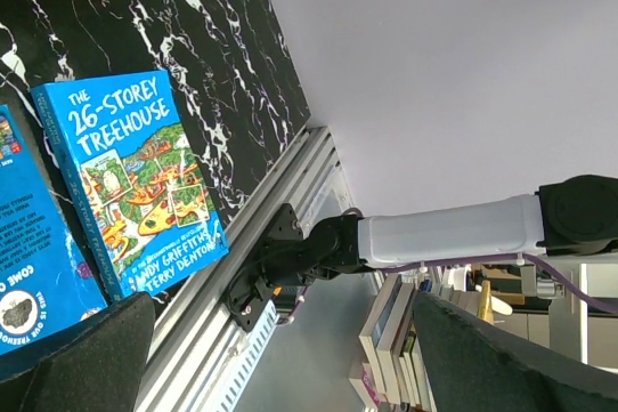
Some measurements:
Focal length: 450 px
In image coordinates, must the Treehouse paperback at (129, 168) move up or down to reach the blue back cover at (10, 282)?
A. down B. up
A
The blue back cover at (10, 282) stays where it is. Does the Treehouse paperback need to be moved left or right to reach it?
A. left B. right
A
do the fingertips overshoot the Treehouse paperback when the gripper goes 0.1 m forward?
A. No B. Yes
A
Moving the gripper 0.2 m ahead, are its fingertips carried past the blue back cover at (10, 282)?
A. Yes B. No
A
